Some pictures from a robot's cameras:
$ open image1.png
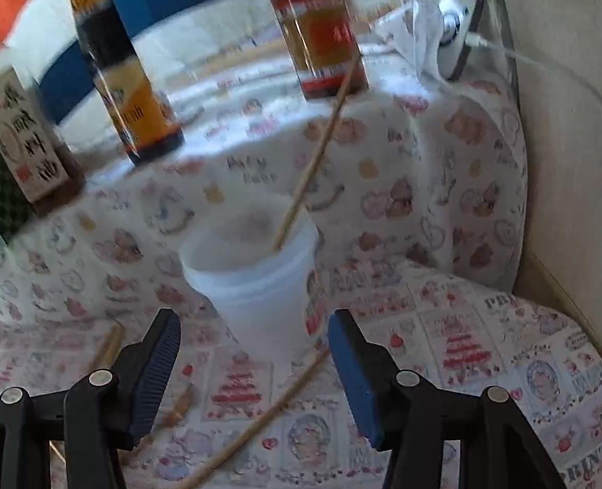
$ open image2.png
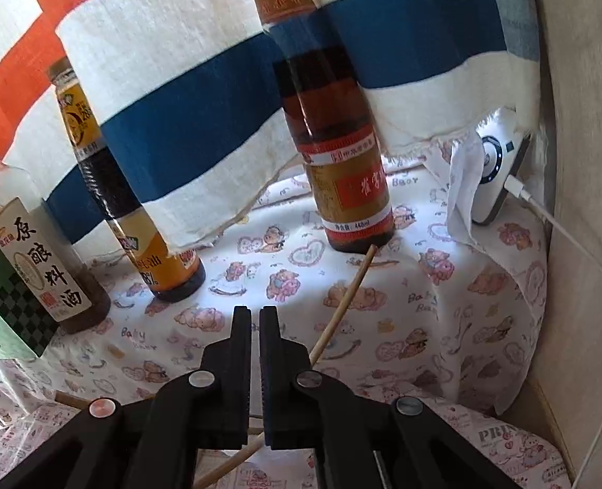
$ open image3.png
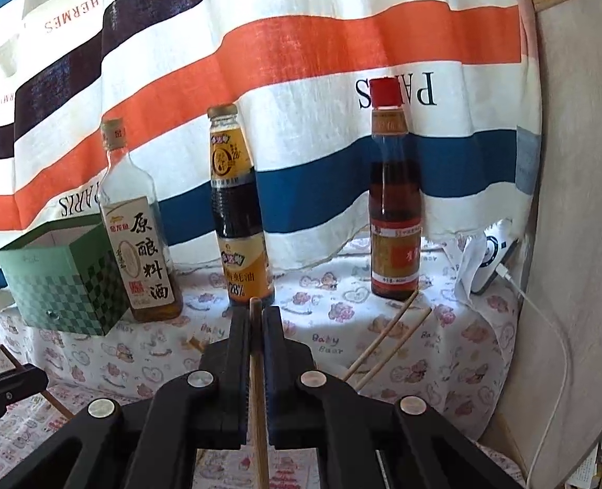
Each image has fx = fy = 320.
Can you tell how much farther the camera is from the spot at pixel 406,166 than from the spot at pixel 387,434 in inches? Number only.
10.3

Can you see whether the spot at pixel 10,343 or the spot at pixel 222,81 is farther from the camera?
spot at pixel 10,343

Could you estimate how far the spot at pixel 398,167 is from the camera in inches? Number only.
13.1

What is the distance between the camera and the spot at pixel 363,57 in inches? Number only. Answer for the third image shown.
12.5

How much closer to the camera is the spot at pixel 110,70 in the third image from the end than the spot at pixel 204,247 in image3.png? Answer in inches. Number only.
7.9

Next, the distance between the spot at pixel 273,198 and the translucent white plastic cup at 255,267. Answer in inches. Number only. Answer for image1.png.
3.4

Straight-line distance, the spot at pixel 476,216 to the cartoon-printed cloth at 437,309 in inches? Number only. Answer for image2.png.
3.2

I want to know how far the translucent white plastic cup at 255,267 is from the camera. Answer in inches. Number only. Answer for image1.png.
7.3

